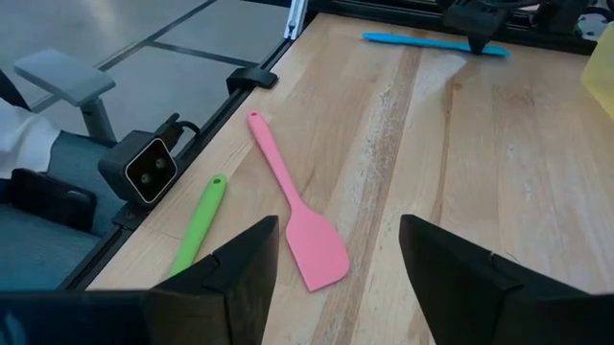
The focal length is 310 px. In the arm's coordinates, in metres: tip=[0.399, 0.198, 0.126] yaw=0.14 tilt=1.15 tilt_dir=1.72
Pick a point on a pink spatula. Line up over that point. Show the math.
Pink spatula: pixel (312, 236)
Where the gripper would land: (329, 341)
Error right in the image ~ -0.011 m
Error up in the image ~ 0.074 m
Image right, in the arm's axes = (cos(yaw), sin(yaw)) = (cos(0.14), sin(0.14)) = (0.990, 0.140)
Image up, in the arm's axes = (-sin(yaw), cos(yaw)) = (-0.140, 0.990)
Move = error right * image right + error up * image up = -0.011 * (0.990, 0.140) + 0.074 * (-0.140, 0.990) = (-0.021, 0.072) m
New position = tip + move = (0.399, 0.198) + (-0.021, 0.072) = (0.378, 0.270) m
Distance to move = sqrt((-0.021)**2 + 0.072**2) = 0.075 m
Lined up before the move (within 0.02 m)? 0.075 >= 0.02, so no
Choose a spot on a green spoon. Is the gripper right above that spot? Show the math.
Green spoon: pixel (212, 195)
Where the gripper would land: (329, 341)
Error right in the image ~ -0.095 m
Error up in the image ~ 0.108 m
Image right, in the arm's axes = (cos(yaw), sin(yaw)) = (cos(0.14), sin(0.14)) = (0.990, 0.140)
Image up, in the arm's axes = (-sin(yaw), cos(yaw)) = (-0.140, 0.990)
Move = error right * image right + error up * image up = -0.095 * (0.990, 0.140) + 0.108 * (-0.140, 0.990) = (-0.109, 0.094) m
New position = tip + move = (0.399, 0.198) + (-0.109, 0.094) = (0.290, 0.292) m
Distance to move = sqrt((-0.109)**2 + 0.094**2) = 0.144 m
Lined up (within 0.02 m)? 0.144 >= 0.02, so no
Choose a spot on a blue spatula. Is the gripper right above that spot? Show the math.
Blue spatula: pixel (390, 38)
Where the gripper would land: (329, 341)
Error right in the image ~ 0.108 m
Error up in the image ~ 0.405 m
Image right, in the arm's axes = (cos(yaw), sin(yaw)) = (cos(0.14), sin(0.14)) = (0.990, 0.140)
Image up, in the arm's axes = (-sin(yaw), cos(yaw)) = (-0.140, 0.990)
Move = error right * image right + error up * image up = 0.108 * (0.990, 0.140) + 0.405 * (-0.140, 0.990) = (0.050, 0.416) m
New position = tip + move = (0.399, 0.198) + (0.050, 0.416) = (0.449, 0.614) m
Distance to move = sqrt(0.050**2 + 0.416**2) = 0.419 m
Lined up (within 0.02 m)? 0.419 >= 0.02, so no
